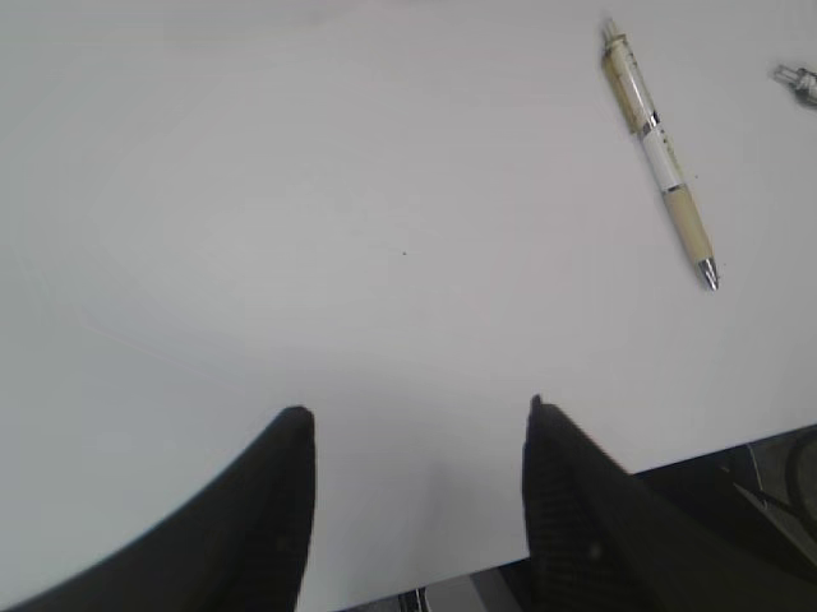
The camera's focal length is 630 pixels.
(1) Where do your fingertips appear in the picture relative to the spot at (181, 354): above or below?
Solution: below
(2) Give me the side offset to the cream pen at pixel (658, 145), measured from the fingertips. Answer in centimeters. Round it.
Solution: 12 cm right
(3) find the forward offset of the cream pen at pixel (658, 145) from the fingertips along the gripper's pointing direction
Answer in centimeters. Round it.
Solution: 22 cm
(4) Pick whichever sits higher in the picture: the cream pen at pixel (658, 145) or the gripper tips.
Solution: the cream pen at pixel (658, 145)
